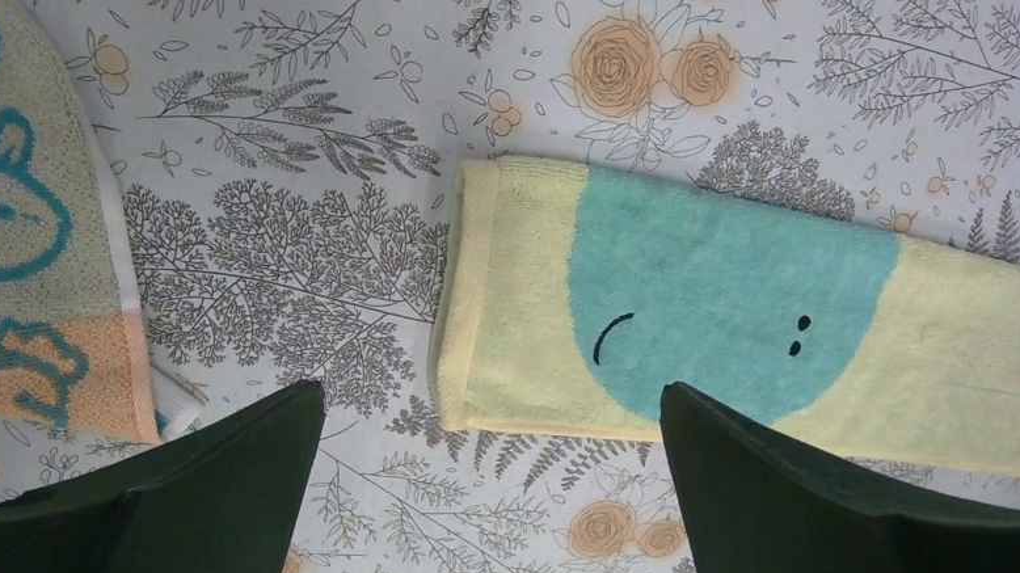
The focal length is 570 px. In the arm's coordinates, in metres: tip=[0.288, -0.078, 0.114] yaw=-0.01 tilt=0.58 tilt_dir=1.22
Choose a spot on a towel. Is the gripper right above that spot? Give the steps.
Towel: at (45, 344)
Spot straight below the gripper: (442, 286)
Gap right in the image ≈ -0.155 m
Gap up in the image ≈ -0.012 m
Image right, in the arm's axes = (cos(yaw), sin(yaw)) = (cos(-0.01), sin(-0.01)) = (1.000, -0.010)
Image up, in the arm's axes = (-sin(yaw), cos(yaw)) = (0.010, 1.000)
Move = gap right × image right + gap up × image up = -0.155 × (1.000, -0.010) + (-0.012) × (0.010, 1.000) = (-0.155, -0.010) m
New position = tip + move = (0.288, -0.078) + (-0.155, -0.010) = (0.133, -0.088) m
Length of the move = √((-0.155)² + (-0.010)²) = 0.155 m
Lined up (within 0.02 m)? 0.155 ≥ 0.02, so no
